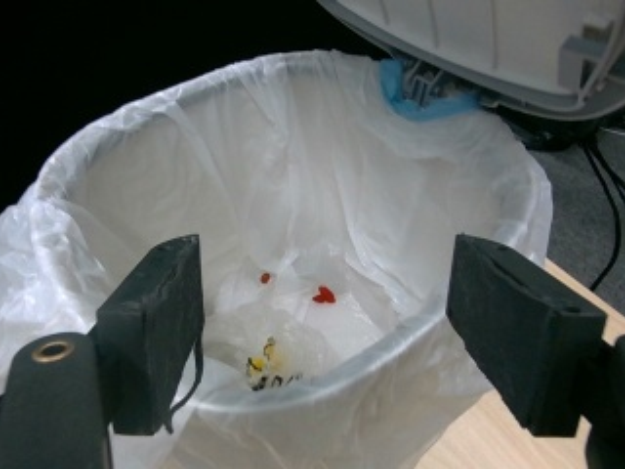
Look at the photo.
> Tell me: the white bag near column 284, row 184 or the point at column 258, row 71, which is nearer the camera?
The point at column 258, row 71 is in front.
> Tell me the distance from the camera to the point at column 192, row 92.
Around 0.233 m.
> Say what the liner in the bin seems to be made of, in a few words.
Thin, translucent white plastic
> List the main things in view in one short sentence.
There is an open bin with a white liner, a few small red bits and a clear crumpled wrapper inside it, a raised lid, dark gripper jaws, and some black cables.
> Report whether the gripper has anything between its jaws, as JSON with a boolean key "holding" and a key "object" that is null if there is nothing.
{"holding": false, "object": null}
